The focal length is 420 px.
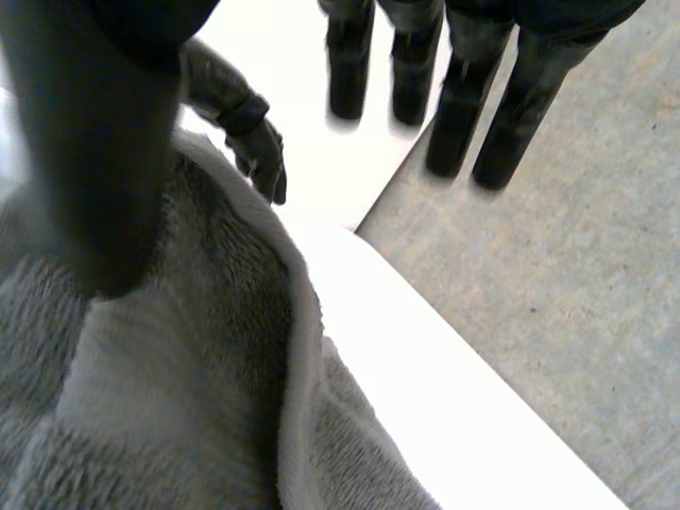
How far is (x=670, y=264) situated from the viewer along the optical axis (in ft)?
1.581

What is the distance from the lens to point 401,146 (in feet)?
2.540

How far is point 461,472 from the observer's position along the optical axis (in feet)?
1.105

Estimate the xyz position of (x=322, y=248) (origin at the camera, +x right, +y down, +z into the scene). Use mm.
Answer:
(-21, -5, 631)

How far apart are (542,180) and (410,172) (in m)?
0.249

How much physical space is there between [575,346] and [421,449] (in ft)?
1.017

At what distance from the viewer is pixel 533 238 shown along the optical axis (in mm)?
600

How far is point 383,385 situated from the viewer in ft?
1.266

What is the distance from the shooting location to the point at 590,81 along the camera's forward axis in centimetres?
59.8

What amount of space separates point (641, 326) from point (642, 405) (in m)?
0.088

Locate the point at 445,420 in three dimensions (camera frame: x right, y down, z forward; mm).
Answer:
(104, 160, 396)

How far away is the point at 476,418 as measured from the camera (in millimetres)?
434

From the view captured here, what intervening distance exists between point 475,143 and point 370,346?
0.441 metres

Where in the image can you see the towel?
(182, 404)

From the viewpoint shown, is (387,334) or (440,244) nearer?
(387,334)

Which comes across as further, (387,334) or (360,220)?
(360,220)

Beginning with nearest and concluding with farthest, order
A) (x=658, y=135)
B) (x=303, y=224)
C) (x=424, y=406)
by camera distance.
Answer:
1. (x=424, y=406)
2. (x=658, y=135)
3. (x=303, y=224)

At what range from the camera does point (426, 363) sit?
0.482 metres
